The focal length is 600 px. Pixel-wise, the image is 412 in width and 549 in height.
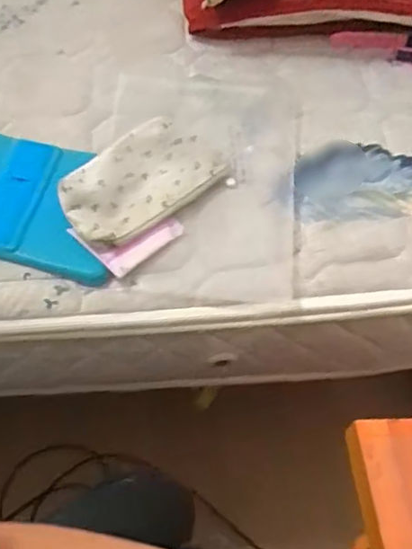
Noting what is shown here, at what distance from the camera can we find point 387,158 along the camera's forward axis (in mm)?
783

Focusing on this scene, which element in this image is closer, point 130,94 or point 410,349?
point 410,349

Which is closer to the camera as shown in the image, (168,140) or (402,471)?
(402,471)

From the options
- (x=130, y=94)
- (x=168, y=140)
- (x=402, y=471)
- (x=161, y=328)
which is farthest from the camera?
(x=130, y=94)

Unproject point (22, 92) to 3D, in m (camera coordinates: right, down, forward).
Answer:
(-0.266, -0.262, 0.869)

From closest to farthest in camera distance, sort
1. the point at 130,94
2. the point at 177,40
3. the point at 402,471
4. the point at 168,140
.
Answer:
the point at 402,471
the point at 168,140
the point at 130,94
the point at 177,40

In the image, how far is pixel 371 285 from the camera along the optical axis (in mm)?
675

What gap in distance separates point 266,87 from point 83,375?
18.35 inches

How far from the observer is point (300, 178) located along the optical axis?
746 mm

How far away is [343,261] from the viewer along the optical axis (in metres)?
0.69

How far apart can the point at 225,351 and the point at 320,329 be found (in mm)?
112

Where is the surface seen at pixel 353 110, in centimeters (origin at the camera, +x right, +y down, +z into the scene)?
(19.2, -21.6, 82.4)

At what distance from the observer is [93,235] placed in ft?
2.12

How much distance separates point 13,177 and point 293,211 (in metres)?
0.33

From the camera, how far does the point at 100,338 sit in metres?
0.65

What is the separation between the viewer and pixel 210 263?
0.68 m

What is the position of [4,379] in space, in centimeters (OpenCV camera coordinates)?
(-25.1, 13.1, 72.7)

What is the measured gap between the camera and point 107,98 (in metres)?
0.85

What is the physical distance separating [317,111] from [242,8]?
0.20 metres

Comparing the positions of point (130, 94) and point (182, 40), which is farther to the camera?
point (182, 40)

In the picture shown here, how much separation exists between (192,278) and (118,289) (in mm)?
84

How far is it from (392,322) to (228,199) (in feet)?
0.76

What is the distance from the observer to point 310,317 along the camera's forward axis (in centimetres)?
65.9
